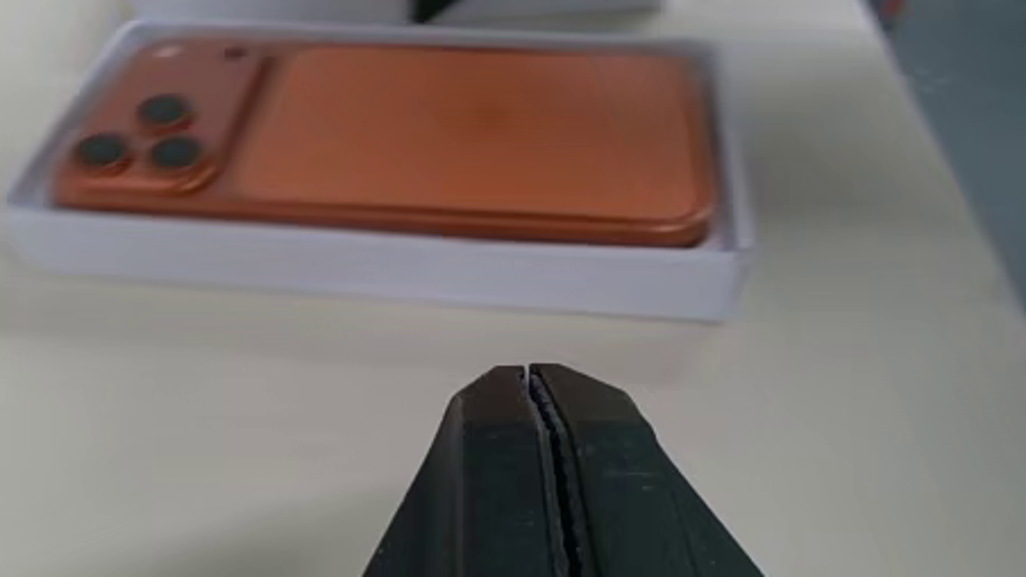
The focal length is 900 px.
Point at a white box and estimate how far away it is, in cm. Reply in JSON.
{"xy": [666, 282], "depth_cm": 19.9}
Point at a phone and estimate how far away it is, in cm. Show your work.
Position in the image: (611, 157)
Endpoints: (80, 127), (711, 151)
Size in pixels = sqrt((711 - 80)^2 + (151 - 127)^2) = 631 px
Physical size ≈ 15.6 cm
Distance from the camera = focal length * physical size / size in pixels = 900 * 15.6 / 631 = 22.3 cm
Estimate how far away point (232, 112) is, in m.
0.228
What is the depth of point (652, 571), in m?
0.064
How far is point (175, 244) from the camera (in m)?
0.211
